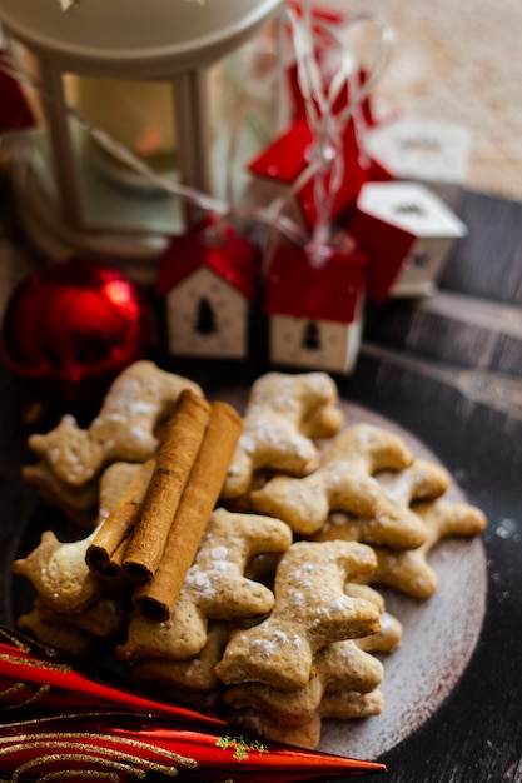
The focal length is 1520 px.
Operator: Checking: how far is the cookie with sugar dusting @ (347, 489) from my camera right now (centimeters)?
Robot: Around 56.2 centimeters.
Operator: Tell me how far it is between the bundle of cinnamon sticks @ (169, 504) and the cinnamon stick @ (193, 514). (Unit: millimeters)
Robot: Around 10 millimeters, point to point.
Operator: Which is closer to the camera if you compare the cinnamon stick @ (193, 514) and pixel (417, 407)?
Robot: The cinnamon stick @ (193, 514), by the look of it.
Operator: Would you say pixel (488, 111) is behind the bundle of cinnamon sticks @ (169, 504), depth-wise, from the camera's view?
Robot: Yep.
